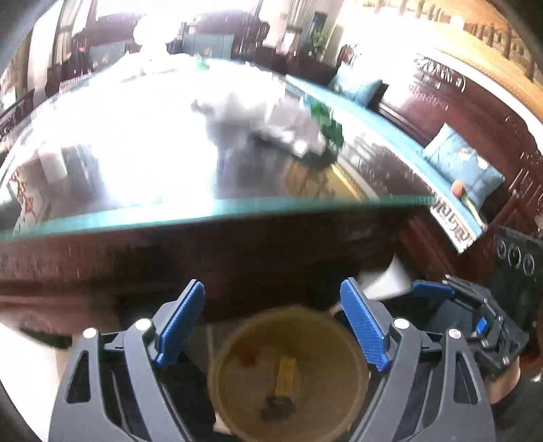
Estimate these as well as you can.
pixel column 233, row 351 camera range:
307mm.
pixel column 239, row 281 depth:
276mm.
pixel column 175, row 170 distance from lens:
165mm.
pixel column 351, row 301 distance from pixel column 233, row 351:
292mm.
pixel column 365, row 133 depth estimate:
433mm.
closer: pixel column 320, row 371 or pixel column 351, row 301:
Pixel column 351, row 301.
